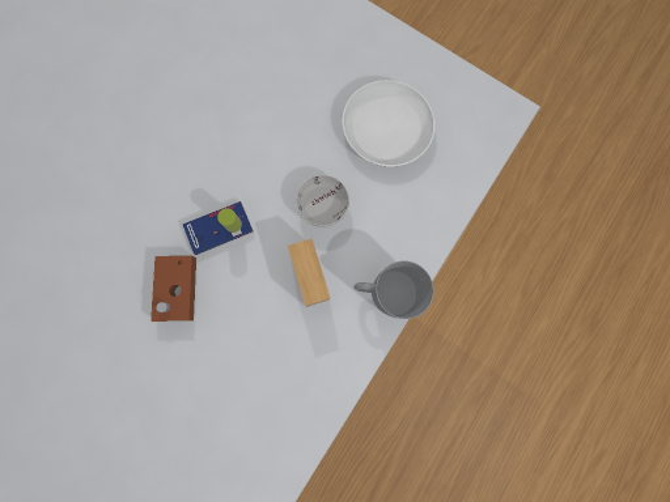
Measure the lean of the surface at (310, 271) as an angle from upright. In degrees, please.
90
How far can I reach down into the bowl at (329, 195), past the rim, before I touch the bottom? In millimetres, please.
22
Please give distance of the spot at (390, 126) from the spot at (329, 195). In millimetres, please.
158
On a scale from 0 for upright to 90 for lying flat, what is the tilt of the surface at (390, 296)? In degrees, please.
90
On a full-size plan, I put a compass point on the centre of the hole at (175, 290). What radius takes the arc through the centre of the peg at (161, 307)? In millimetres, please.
27
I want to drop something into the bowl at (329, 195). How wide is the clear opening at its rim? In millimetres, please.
79
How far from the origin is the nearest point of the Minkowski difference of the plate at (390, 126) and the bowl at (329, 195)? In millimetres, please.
56
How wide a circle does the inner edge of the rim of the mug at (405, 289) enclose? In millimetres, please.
76
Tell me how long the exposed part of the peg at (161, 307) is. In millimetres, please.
11
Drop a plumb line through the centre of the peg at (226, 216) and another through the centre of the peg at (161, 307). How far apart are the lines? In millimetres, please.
154
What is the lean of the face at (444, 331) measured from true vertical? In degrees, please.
90
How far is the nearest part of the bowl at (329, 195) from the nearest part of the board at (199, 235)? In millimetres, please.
76
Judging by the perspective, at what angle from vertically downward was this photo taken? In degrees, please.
10
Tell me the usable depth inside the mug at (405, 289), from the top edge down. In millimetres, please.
70
